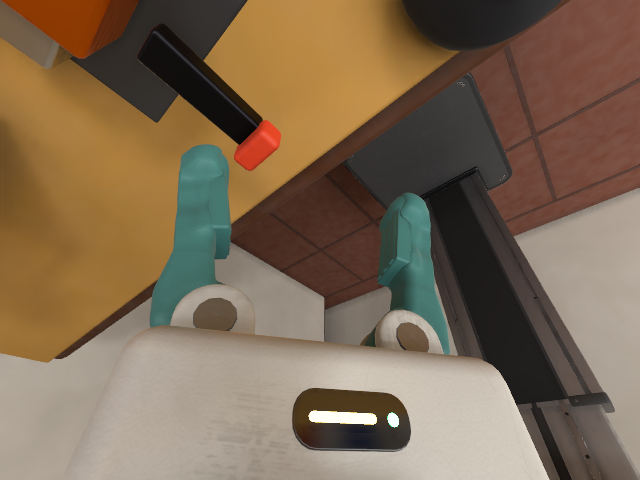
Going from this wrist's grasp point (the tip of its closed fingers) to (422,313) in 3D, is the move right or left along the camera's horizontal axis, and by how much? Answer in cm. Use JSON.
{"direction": "right", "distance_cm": 3.4}

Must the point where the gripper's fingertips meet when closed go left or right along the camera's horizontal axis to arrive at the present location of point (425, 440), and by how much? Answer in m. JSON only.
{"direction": "right", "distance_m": 0.020}

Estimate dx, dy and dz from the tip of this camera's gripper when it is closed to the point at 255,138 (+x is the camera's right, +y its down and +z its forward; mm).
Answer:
(-26, -26, 9)

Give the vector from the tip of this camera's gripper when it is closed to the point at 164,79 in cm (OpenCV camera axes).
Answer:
(-6.2, -4.7, -0.3)

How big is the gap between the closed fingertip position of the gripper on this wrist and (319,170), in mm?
141

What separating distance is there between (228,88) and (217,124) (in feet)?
0.055

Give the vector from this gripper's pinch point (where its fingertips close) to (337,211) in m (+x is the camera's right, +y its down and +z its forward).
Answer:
(0.090, -0.120, 1.265)

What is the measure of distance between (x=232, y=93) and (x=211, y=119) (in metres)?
0.015

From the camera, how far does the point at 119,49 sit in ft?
0.559

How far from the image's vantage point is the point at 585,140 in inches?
42.74

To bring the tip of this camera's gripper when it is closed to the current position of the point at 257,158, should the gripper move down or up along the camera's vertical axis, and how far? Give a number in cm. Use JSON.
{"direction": "up", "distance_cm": 1.9}

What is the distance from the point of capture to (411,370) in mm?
52

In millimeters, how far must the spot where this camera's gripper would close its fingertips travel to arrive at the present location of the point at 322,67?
104

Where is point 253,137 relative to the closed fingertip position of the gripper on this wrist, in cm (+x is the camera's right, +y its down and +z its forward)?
(-2.7, -2.7, 0.9)

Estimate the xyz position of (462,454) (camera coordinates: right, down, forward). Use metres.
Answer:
(0.022, 0.034, 0.044)

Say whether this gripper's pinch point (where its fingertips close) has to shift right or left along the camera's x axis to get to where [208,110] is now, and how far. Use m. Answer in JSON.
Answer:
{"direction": "left", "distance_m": 0.047}

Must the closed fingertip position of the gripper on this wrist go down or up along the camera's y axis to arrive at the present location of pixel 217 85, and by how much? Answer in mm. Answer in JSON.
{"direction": "up", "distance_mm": 46}

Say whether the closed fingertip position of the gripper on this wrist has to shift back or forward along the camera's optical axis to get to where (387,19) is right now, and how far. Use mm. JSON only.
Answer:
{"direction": "forward", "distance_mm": 37}

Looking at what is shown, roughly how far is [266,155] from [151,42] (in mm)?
59

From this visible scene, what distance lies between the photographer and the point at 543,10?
13.3 centimetres
